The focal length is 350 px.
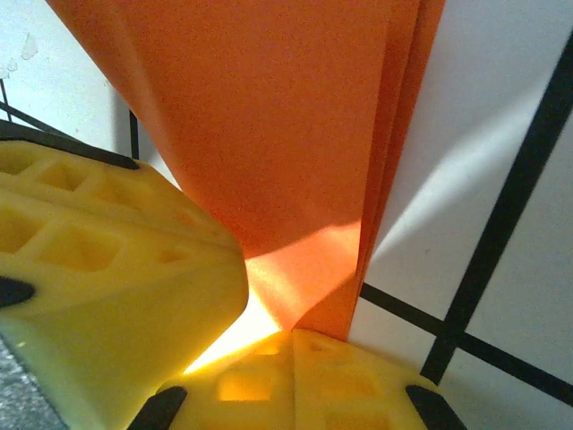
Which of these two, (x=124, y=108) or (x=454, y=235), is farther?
(x=124, y=108)

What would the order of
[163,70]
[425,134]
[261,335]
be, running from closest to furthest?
[425,134] → [163,70] → [261,335]

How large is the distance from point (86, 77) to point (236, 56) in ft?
0.246

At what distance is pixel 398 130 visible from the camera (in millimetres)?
61

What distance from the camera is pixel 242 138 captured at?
0.075m

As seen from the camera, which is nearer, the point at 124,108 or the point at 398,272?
the point at 398,272

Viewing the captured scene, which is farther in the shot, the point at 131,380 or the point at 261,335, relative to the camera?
the point at 261,335

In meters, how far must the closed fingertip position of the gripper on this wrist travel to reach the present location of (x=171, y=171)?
0.057

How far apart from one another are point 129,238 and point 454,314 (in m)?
0.061

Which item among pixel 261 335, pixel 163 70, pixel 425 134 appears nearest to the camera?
pixel 425 134

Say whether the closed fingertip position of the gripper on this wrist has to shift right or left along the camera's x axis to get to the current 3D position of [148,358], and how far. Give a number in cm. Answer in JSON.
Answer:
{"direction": "left", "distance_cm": 2.6}

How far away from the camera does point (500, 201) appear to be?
0.182ft

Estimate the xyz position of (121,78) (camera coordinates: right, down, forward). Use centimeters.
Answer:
(-4.3, -3.7, 9.2)

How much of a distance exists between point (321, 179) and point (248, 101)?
0.021 meters

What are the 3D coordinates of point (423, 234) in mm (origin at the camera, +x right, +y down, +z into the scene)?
(25, 3, 65)

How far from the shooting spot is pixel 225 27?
66 mm

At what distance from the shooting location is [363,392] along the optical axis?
7.0 cm

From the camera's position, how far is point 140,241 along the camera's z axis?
0.063m

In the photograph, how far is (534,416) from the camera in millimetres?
63

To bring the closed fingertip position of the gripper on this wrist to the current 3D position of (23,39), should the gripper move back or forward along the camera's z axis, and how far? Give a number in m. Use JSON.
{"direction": "forward", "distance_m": 0.040}

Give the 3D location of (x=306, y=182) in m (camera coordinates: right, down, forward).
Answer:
(0.004, -0.007, 0.070)

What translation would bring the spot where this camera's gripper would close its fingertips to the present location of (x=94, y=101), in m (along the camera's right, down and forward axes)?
(-0.066, -0.073, 0.024)

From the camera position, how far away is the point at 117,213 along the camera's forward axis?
6.8 cm

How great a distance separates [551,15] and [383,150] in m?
0.027

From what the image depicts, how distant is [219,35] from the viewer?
0.222 ft

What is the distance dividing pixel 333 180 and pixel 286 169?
0.011m

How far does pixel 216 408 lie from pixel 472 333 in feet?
0.156
